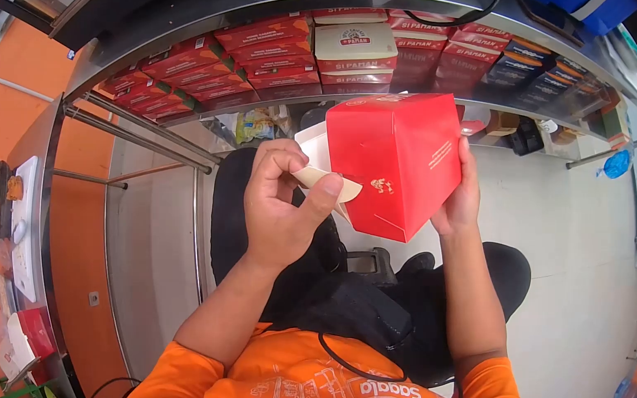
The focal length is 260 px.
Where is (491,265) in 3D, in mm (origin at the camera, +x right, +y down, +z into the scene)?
(350, 124, 414)

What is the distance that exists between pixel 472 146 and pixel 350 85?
2.264ft

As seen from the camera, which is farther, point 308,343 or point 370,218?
point 308,343

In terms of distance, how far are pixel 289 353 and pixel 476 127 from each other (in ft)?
3.140

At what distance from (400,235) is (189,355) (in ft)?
0.942

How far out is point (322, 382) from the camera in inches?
9.26

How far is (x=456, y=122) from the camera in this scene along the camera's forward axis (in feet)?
0.896

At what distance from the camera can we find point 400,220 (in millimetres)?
198

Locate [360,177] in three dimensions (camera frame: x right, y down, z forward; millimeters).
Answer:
(34, -18, 208)

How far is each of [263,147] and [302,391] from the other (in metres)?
0.258

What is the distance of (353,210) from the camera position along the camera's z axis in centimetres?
23.3

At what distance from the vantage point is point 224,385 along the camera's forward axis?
192 millimetres

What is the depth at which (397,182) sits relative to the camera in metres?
0.185

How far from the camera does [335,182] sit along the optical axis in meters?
0.209

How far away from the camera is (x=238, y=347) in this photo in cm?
30.5

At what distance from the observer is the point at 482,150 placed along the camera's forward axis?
973mm

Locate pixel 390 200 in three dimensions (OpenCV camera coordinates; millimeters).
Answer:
(56, 1, 196)

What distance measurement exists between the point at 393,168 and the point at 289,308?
296mm

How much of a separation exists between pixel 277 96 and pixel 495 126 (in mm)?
872
